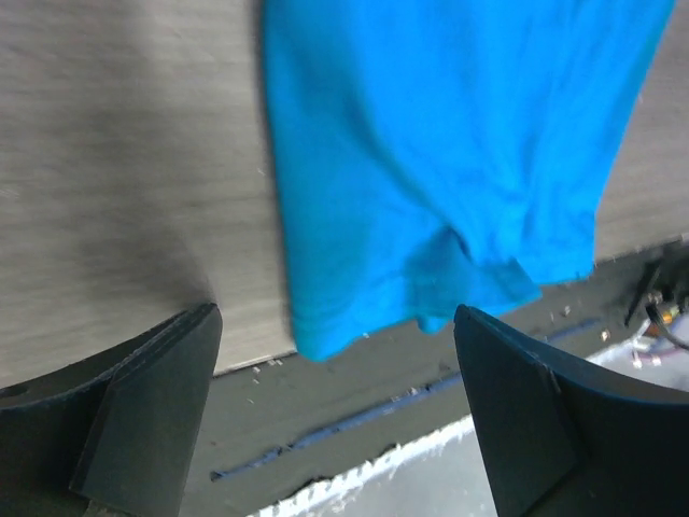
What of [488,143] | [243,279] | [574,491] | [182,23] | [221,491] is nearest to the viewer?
[574,491]

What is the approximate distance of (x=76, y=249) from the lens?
121 mm

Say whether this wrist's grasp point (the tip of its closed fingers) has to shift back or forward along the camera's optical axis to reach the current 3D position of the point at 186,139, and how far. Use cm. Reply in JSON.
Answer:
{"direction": "back", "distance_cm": 2.8}

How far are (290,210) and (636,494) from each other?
4.60 inches

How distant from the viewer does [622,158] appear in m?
0.246

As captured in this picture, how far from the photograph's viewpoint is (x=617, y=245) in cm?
30.0

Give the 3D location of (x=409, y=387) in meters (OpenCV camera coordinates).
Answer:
(0.038, 0.075, 0.250)

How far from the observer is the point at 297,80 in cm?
12.5

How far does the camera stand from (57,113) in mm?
103

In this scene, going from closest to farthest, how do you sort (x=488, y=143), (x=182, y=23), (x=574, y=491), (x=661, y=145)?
1. (x=574, y=491)
2. (x=182, y=23)
3. (x=488, y=143)
4. (x=661, y=145)

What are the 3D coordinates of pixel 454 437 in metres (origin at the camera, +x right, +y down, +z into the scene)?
(0.083, 0.134, 0.319)

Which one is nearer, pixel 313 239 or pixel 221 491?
pixel 313 239

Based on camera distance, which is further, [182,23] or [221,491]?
[221,491]

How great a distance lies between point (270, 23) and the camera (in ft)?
0.376

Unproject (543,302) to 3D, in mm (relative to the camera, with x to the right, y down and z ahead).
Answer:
(133, 28, 283)

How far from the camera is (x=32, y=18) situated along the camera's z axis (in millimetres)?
93

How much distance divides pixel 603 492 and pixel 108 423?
0.086 meters

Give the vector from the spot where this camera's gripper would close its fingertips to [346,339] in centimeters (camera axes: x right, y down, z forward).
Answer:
(0.4, 1.7, 4.0)

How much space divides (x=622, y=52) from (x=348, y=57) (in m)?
0.144

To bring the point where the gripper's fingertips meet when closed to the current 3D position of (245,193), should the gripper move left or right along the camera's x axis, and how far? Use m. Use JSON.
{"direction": "left", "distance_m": 0.029}

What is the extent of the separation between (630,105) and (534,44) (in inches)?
3.44

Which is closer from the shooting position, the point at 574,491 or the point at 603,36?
the point at 574,491

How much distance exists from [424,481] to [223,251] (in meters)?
0.278

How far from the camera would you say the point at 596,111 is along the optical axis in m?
0.203

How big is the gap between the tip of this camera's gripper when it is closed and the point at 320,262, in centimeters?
2.3

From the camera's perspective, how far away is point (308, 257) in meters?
0.159

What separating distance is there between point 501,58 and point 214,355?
0.493 ft
